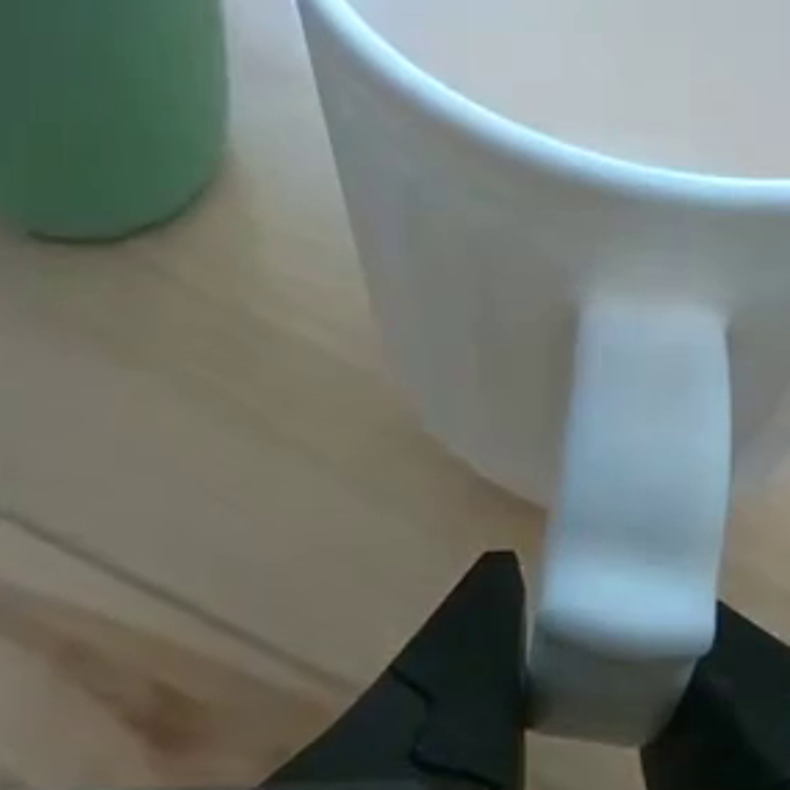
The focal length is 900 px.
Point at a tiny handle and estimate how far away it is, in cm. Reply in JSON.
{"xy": [638, 511], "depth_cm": 7.4}
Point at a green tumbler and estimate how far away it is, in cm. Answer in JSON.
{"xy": [34, 51], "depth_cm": 14.7}
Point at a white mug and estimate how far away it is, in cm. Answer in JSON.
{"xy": [694, 148], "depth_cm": 13.5}
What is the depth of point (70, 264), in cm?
19.0
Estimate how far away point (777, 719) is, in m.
0.068
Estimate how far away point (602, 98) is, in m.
0.132
